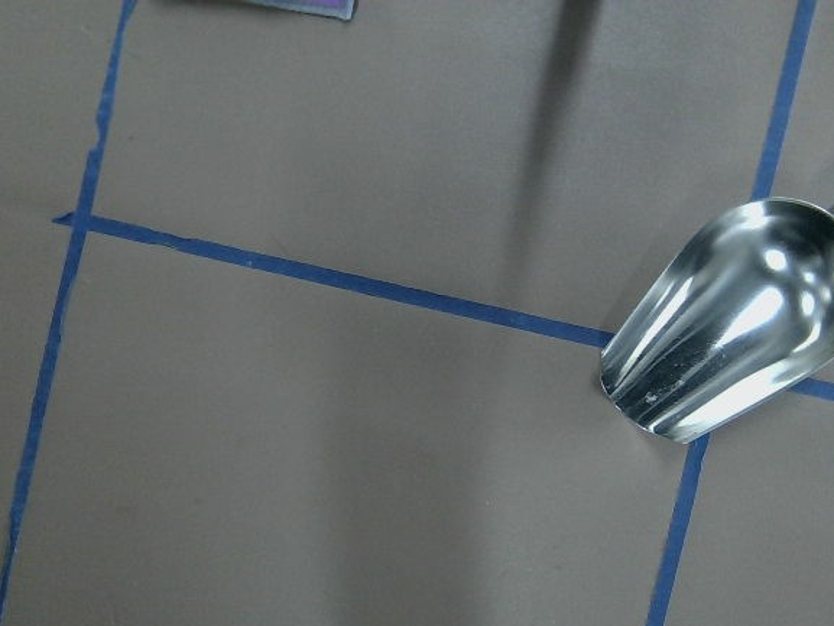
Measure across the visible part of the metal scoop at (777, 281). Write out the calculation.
Real span ≈ 9.5 cm
Edge pixels: (735, 208), (824, 363)
Span in the image = √((824 − 735)² + (363 − 208)²) = 179 px
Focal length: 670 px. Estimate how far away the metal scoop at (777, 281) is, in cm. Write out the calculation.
Distance from the camera = focal length × real span / span in the image = 670 × 9.5 / 179 = 35.6 cm
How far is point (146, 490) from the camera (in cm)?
41.8
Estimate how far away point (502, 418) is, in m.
0.400
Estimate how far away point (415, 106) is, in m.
0.402
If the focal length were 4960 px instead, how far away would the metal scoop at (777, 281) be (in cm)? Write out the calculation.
Distance from the camera = focal length × real span / span in the image = 4960 × 9.5 / 179 = 263.2 cm
